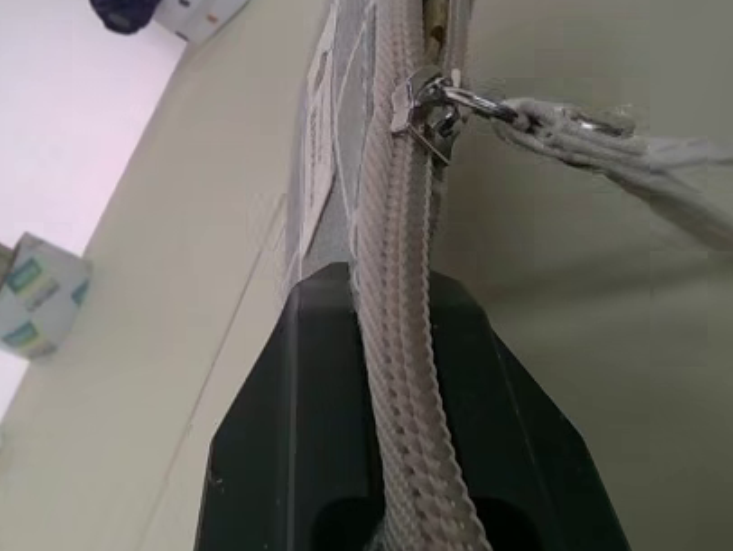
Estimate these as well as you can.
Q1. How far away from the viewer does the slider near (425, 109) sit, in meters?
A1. 0.07 m

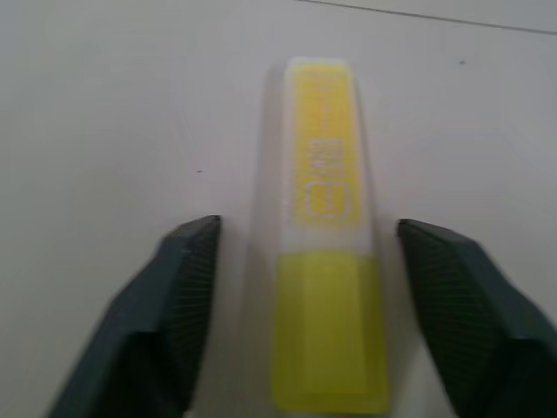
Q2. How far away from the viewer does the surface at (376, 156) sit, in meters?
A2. 0.12 m

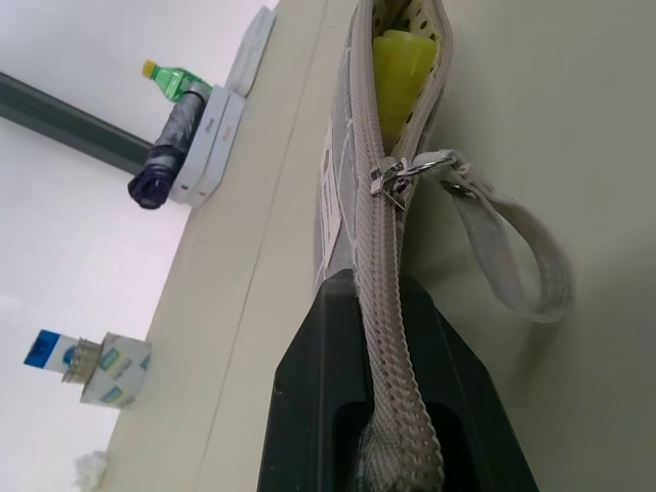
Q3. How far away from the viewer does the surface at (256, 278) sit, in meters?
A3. 0.32 m

